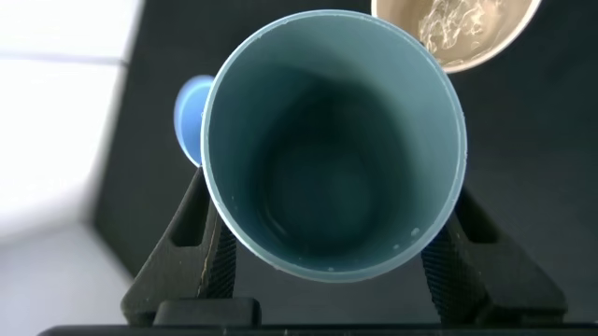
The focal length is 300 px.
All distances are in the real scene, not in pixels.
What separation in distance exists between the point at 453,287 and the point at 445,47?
20.8 centimetres

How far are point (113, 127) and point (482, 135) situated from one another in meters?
0.531

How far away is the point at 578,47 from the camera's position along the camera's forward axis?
0.199 m

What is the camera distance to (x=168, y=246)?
0.262ft

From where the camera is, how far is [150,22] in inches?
16.09

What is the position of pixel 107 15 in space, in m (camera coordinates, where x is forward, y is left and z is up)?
(0.393, 0.244, 0.200)

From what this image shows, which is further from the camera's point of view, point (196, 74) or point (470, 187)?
point (196, 74)

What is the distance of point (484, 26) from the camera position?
217 millimetres

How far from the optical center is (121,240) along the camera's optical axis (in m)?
0.584

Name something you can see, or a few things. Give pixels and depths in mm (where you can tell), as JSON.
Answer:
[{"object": "pale blue cup", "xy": [190, 118], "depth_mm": 268}, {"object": "cream-white cup", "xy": [459, 34], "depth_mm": 226}, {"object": "teal-green tumbler", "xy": [333, 140]}]

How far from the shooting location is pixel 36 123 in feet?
1.432

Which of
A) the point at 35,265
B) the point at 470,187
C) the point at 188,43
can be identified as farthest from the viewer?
the point at 35,265

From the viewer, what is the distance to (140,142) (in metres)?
0.478

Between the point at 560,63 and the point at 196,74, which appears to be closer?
the point at 560,63

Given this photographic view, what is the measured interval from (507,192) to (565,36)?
0.113 meters

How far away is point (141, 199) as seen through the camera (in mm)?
512

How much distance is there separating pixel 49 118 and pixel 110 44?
0.145 meters

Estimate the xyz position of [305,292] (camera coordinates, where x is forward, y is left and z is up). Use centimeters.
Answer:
(36.2, -1.4, -15.1)
